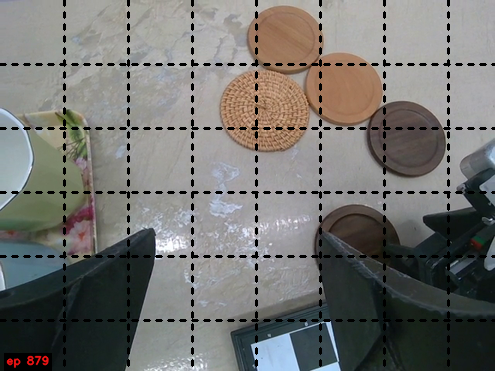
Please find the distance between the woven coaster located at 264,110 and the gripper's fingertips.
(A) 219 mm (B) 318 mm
A
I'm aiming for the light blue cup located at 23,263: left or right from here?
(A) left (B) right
A
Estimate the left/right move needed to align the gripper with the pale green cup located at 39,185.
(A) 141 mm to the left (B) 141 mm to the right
A
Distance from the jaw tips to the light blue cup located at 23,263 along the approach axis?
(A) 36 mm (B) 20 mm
B
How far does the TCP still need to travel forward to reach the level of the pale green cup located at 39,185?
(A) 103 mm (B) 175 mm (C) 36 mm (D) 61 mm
D
